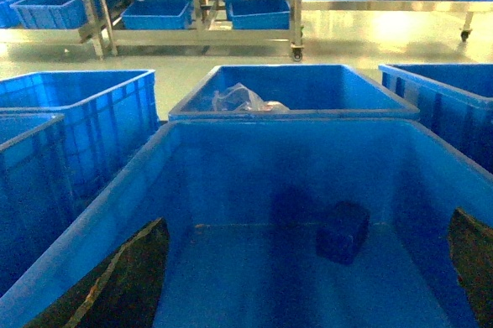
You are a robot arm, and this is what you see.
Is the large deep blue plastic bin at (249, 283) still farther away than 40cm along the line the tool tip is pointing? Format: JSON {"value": false}
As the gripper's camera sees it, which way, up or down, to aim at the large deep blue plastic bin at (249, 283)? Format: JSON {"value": "down"}
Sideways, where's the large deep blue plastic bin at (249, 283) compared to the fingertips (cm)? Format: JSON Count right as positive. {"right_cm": -3.9}
